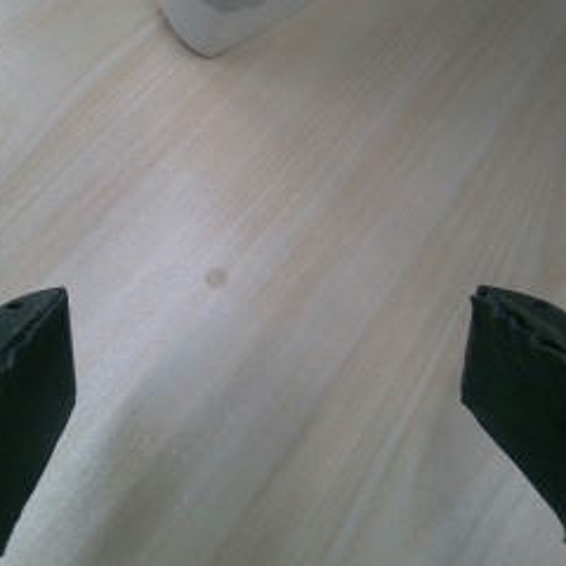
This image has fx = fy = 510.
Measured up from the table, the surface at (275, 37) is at 0.0in.
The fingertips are 1.1in off the table.
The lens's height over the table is 5.3in.
